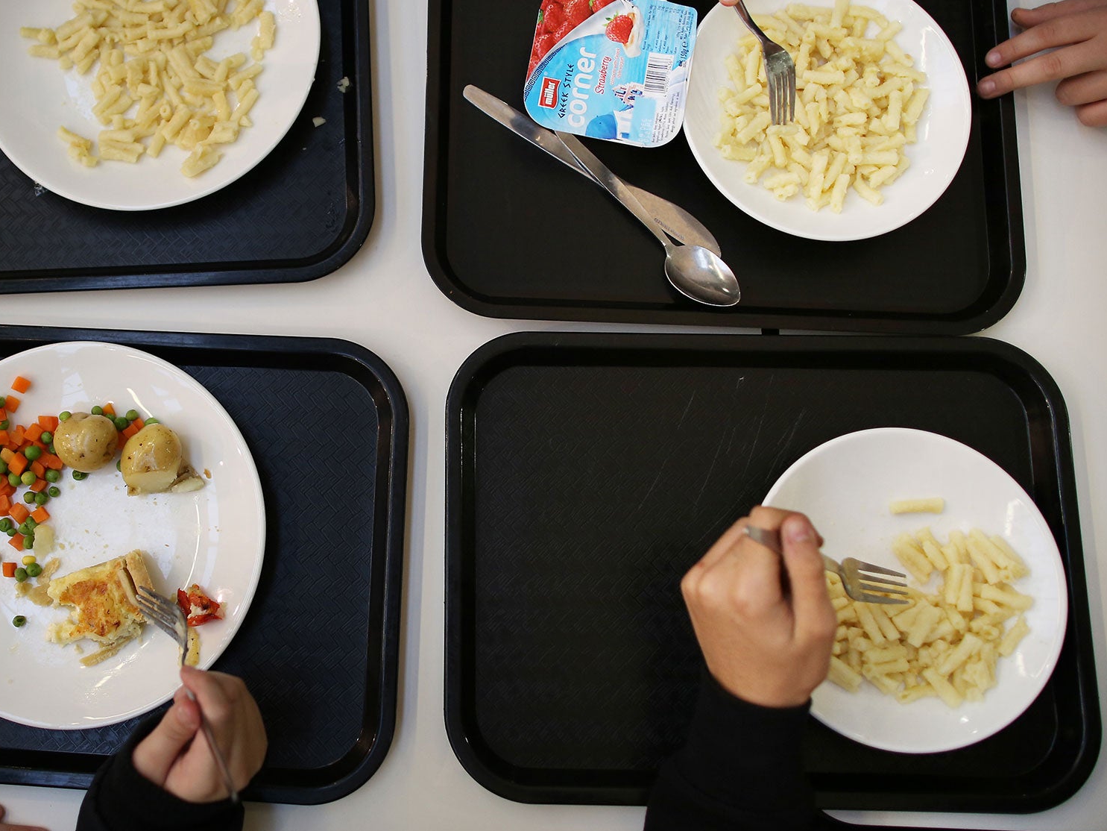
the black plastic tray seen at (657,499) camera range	68.9 centimeters
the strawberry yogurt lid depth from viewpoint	71.3 centimeters
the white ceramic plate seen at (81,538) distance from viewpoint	69.0 centimeters
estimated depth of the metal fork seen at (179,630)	65.3 centimeters
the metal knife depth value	72.1 centimeters
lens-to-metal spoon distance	70.8 centimeters
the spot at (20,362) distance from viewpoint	69.2 centimeters
